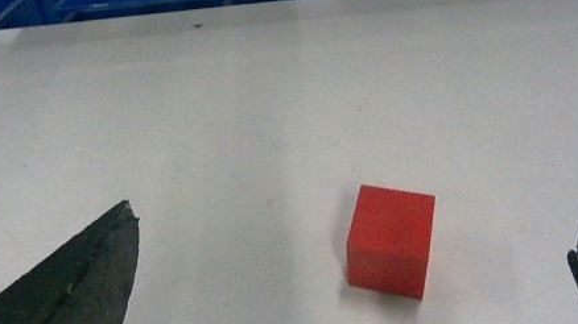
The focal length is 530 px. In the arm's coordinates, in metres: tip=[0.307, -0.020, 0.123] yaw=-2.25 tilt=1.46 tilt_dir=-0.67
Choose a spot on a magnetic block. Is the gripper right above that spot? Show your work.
Magnetic block: pixel (391, 239)
Spot straight below the gripper: below the image
Offset right in the image ≈ 0.017 m
Offset up in the image ≈ 0.082 m
Image right, in the arm's axes = (cos(yaw), sin(yaw)) = (cos(-2.25), sin(-2.25)) = (-0.628, -0.778)
Image up, in the arm's axes = (-sin(yaw), cos(yaw)) = (0.778, -0.628)
Move = offset right × image right + offset up × image up = 0.017 × (-0.628, -0.778) + 0.082 × (0.778, -0.628) = (0.053, -0.065) m
Target = tip + move = (0.307, -0.020) + (0.053, -0.065) = (0.360, -0.085) m
Distance to move = √(0.053² + (-0.065)²) = 0.084 m
Lined up (within 0.02 m)? 0.084 ≥ 0.02, so no
